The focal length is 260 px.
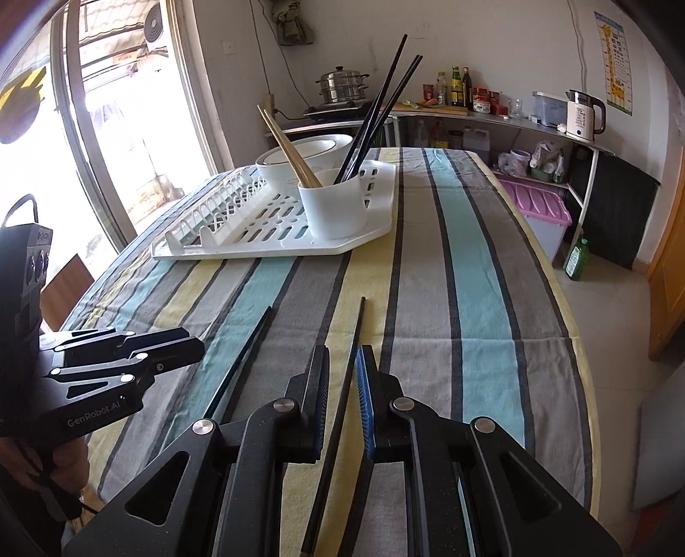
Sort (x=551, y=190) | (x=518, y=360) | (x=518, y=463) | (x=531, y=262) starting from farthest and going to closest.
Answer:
(x=551, y=190), (x=531, y=262), (x=518, y=360), (x=518, y=463)

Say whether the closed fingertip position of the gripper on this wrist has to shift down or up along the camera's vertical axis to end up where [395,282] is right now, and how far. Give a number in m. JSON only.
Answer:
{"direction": "up", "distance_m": 0.041}

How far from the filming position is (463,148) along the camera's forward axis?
1238mm

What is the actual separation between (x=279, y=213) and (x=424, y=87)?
1.43 metres

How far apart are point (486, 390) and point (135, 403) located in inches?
8.14

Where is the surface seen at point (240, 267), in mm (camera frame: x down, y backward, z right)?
(-24, -294, -117)

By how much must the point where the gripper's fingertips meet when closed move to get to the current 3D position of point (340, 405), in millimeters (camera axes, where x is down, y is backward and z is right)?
(41, -32, -1)

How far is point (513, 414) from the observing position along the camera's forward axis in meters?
0.13

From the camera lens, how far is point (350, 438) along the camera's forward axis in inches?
5.65

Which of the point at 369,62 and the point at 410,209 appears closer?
the point at 410,209

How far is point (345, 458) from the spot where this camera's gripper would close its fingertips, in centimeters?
6.6

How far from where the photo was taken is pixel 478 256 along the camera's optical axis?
0.24 meters

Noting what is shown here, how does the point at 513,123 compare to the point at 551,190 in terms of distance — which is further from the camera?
the point at 551,190

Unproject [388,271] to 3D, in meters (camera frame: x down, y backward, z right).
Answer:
(-0.015, -0.249, 0.045)

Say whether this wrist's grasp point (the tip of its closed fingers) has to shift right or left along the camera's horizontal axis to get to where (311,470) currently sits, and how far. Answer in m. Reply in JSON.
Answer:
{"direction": "left", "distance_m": 0.019}

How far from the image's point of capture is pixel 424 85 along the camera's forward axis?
114.3cm

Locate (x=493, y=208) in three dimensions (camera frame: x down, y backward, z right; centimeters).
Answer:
(-10.8, -30.6, 21.0)

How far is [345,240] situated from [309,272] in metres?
0.05

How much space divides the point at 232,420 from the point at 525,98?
69.54 inches

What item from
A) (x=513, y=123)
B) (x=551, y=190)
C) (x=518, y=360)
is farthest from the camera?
(x=551, y=190)

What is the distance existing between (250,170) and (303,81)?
131.3cm

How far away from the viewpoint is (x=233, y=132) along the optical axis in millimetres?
1111

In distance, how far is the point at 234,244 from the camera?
31.9 centimetres

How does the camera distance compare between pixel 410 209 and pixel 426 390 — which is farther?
pixel 410 209

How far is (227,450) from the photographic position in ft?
0.20

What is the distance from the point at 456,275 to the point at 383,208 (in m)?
0.13

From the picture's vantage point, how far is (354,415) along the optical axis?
0.15 m
